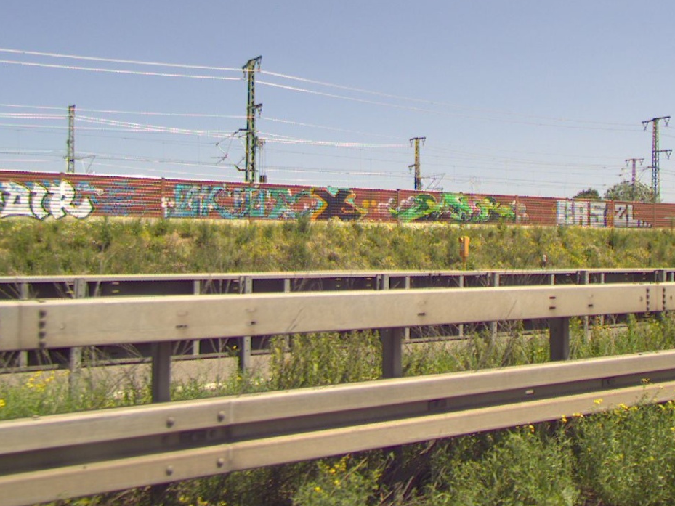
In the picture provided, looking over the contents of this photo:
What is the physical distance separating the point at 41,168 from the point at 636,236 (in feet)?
133

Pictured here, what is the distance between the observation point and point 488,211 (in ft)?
161

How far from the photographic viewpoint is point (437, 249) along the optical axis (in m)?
40.6

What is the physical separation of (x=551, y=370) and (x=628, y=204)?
5674 cm

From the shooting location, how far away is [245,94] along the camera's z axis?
163 ft

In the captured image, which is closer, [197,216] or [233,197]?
[197,216]

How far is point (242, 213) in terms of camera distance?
40020mm

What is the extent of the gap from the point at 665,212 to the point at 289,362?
182 feet

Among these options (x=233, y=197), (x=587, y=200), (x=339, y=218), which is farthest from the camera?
(x=587, y=200)

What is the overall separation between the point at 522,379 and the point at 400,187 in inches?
1637

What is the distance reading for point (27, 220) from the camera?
32.8 meters

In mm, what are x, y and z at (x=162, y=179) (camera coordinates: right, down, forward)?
(-9234, -3723, 37720)

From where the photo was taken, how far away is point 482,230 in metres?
45.7

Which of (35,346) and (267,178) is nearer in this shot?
(35,346)

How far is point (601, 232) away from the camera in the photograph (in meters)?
51.2

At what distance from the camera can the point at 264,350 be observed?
487 cm

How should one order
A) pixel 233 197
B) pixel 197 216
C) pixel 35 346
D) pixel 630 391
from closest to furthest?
pixel 35 346 < pixel 630 391 < pixel 197 216 < pixel 233 197

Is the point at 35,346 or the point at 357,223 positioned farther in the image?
the point at 357,223

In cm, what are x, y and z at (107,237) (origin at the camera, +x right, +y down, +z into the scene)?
(-1058, -72, 3310)

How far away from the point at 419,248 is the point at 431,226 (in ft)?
11.3

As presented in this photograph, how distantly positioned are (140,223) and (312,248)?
8.59 m

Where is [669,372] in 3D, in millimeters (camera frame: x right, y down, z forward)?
(2185, 755, 4712)

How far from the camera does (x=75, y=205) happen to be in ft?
117
